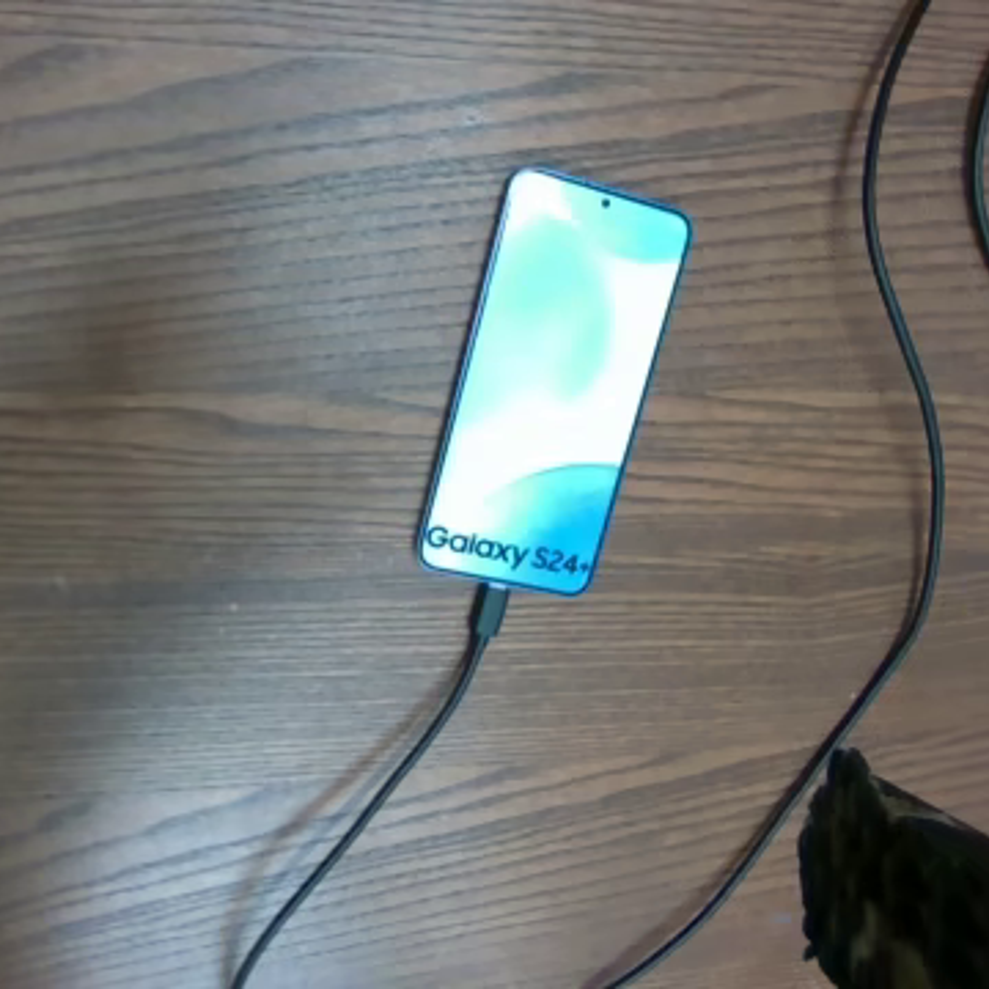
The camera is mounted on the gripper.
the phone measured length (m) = 0.158
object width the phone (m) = 0.073
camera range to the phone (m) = 0.340
